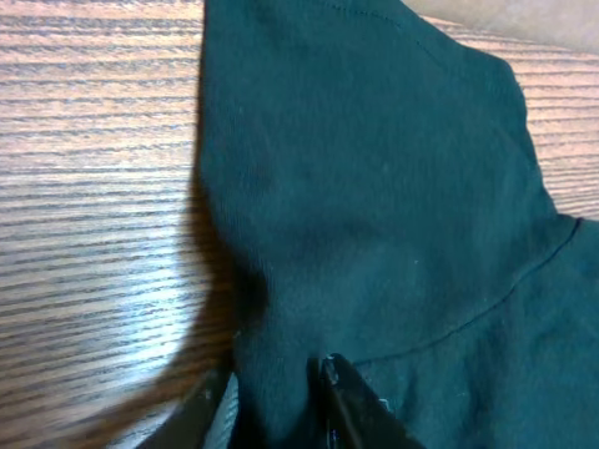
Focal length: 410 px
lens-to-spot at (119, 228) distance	10.7 cm
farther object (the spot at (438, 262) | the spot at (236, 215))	the spot at (438, 262)
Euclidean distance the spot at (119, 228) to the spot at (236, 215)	3.2 cm
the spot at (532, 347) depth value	15.4 cm
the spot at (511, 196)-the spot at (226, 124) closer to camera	the spot at (226, 124)
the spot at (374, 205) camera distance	14.2 cm
